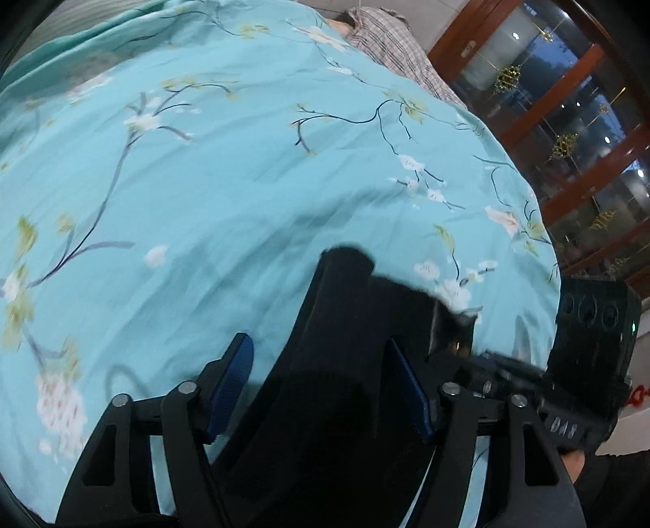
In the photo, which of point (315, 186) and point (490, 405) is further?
point (315, 186)

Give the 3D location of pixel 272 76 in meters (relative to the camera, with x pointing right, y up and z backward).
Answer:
(-0.043, 0.180, -0.175)

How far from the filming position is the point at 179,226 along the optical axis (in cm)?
11.0

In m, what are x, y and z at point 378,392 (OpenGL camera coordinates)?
(0.027, -0.057, -0.106)

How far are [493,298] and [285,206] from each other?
179mm

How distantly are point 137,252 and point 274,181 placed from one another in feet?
0.280

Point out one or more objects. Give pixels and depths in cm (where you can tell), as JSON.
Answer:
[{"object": "dark navy pants", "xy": [349, 325], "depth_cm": 11.5}, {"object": "turquoise floral bedspread", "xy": [202, 162], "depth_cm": 12.5}, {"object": "plaid cloth", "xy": [389, 36]}]

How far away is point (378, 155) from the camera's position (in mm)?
184

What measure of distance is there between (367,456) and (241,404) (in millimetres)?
65

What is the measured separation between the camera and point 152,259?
0.101 m

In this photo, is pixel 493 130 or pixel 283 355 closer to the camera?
pixel 283 355

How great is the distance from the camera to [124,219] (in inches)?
3.92

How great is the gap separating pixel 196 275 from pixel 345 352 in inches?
3.08

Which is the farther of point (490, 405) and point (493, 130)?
point (493, 130)

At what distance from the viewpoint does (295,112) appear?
166 millimetres

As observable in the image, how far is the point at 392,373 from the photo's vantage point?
103 millimetres

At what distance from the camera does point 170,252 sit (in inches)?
4.14

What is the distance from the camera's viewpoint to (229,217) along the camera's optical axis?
0.122 metres
